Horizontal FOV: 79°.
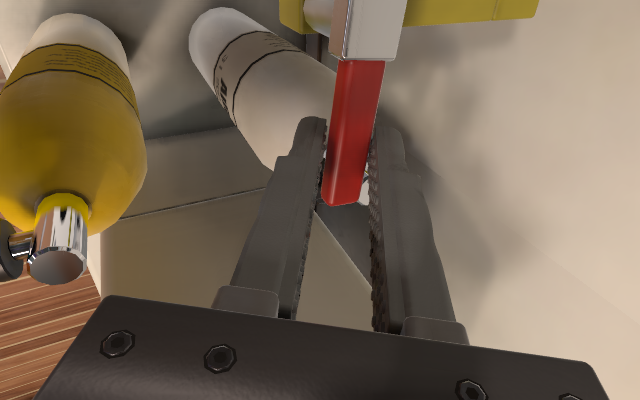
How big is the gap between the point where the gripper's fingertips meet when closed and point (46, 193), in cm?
20.1

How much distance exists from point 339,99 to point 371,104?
1.2 centimetres

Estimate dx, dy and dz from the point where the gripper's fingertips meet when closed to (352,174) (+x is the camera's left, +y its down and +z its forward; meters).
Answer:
(-0.001, 0.016, -0.011)

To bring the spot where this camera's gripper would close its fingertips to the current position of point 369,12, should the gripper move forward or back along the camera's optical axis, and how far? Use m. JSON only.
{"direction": "back", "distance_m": 0.044}

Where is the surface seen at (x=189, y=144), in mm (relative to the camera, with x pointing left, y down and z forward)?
(213, -91, 636)

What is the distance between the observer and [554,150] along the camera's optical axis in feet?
1.01

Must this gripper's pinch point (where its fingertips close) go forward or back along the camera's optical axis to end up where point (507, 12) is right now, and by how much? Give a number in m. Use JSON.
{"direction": "forward", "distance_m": 0.030}

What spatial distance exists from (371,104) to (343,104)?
0.01 metres

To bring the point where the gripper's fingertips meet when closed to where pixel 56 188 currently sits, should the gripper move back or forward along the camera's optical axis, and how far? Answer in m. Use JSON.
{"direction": "forward", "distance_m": 0.079}

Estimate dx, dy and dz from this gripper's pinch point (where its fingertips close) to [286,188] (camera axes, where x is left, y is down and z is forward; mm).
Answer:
(22, 22, -53)

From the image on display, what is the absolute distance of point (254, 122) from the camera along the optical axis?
1.128ft

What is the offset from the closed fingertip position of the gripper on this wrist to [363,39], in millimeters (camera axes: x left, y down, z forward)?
(-2, -26, -40)

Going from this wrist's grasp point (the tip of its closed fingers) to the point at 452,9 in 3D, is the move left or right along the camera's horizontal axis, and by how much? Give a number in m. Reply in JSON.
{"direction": "right", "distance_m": 0.050}

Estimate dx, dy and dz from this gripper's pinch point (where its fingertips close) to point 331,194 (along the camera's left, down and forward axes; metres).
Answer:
(0.007, 0.023, -0.009)

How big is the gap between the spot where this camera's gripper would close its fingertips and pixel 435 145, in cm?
29.7

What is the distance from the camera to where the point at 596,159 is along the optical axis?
0.921 ft

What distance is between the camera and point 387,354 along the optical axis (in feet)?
0.20

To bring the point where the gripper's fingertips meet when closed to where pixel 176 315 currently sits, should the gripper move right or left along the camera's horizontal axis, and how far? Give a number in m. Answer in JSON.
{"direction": "left", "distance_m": 0.035}

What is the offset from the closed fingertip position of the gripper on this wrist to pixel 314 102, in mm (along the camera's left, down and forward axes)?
(16, -54, 151)

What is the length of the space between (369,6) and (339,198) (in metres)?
0.07
